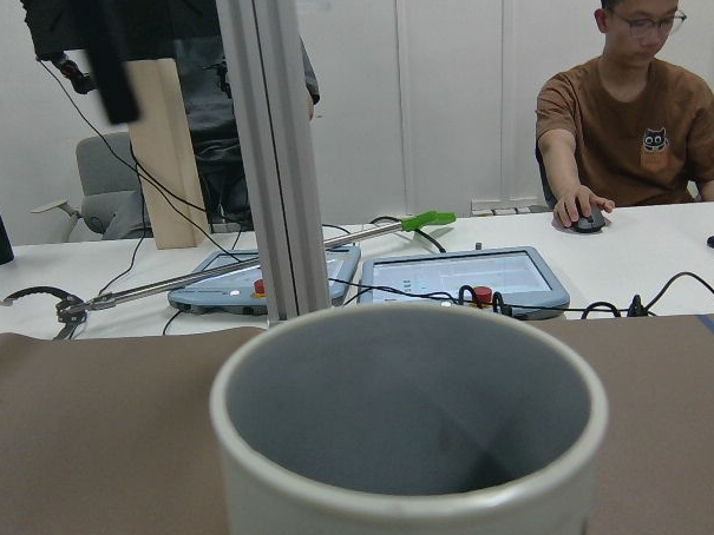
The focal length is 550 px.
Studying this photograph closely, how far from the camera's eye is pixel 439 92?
2.297 metres

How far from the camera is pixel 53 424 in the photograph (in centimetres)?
47.2

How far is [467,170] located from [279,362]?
7.802ft

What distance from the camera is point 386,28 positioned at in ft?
7.236

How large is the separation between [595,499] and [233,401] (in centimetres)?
31.0

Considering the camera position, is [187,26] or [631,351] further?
[187,26]

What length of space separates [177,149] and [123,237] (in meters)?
0.350

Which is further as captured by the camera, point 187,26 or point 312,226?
point 187,26

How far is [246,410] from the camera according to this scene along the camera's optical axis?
13.5 centimetres

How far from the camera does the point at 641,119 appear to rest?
1464mm

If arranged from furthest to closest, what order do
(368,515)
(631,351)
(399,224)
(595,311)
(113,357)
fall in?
(399,224) > (595,311) > (113,357) > (631,351) > (368,515)

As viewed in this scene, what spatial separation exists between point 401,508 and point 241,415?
0.055 m

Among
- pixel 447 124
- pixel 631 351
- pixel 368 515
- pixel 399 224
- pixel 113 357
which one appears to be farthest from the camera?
pixel 447 124

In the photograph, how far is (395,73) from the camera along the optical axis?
226.9 centimetres

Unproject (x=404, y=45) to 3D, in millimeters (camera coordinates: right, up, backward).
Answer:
(192, 907, -2226)

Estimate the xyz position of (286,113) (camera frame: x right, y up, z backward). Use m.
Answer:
(-0.062, 0.134, -0.476)

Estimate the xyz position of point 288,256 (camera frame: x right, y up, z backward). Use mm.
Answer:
(-66, 11, -527)

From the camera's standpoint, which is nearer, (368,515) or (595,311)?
(368,515)

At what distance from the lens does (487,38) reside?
220.9 centimetres

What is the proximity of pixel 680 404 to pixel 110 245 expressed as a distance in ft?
3.965

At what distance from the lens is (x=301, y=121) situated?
0.479m

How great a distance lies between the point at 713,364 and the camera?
472mm

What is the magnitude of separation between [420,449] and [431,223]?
0.986 metres
